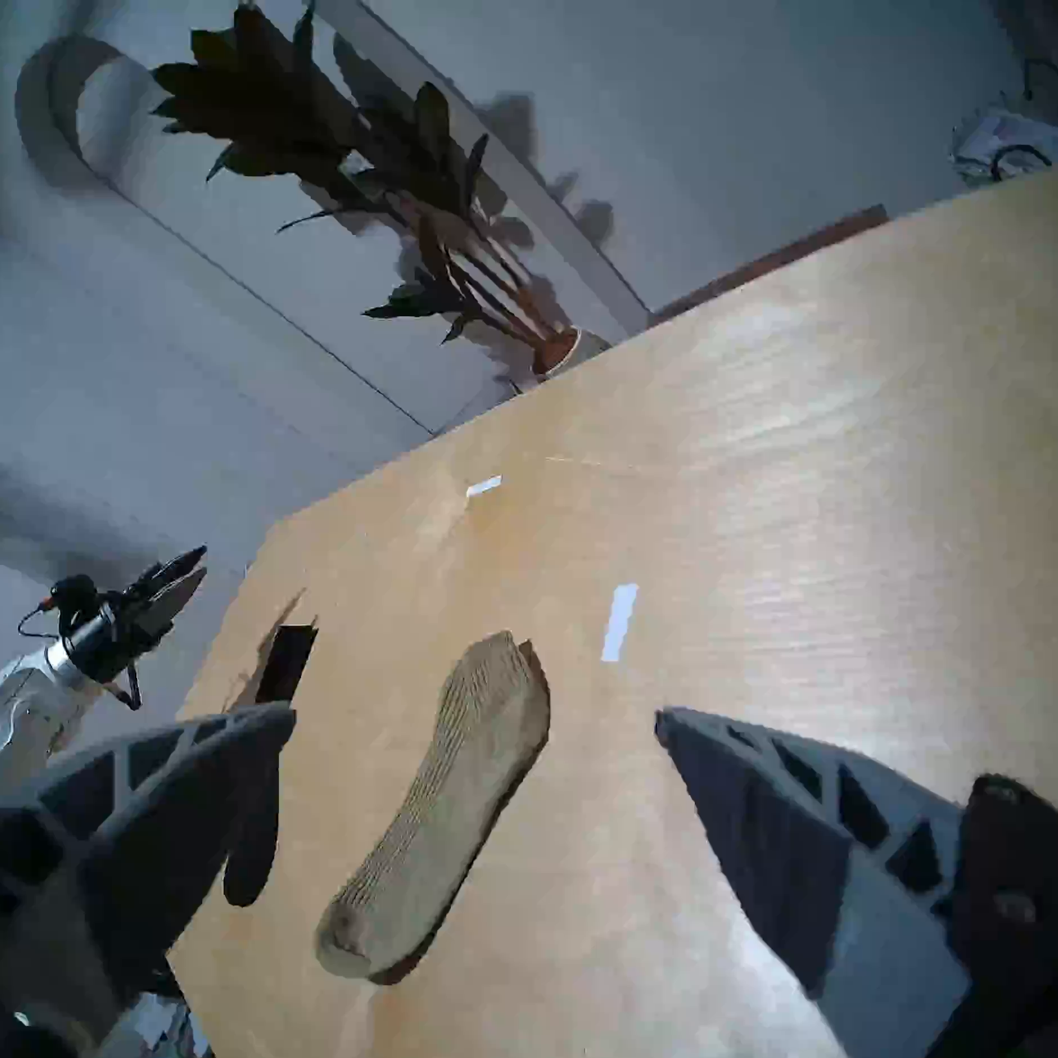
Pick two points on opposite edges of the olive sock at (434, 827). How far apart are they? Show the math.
Physical size ≈ 21.1 cm
Endpoints: (355, 978), (531, 644)
Size in the image = √((531 − 355)² + (978 − 644)²) = 378 px
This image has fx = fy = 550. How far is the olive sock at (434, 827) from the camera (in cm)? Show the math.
Distance from the camera = focal length × physical size / size in the image = 550 × 21.1 / 378 = 30.7 cm
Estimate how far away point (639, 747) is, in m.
0.24
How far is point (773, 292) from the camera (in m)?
0.32
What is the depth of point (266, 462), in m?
2.65
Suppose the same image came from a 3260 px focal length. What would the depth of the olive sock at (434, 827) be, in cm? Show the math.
Distance from the camera = focal length × physical size / size in the image = 3260 × 21.1 / 378 = 182.0 cm
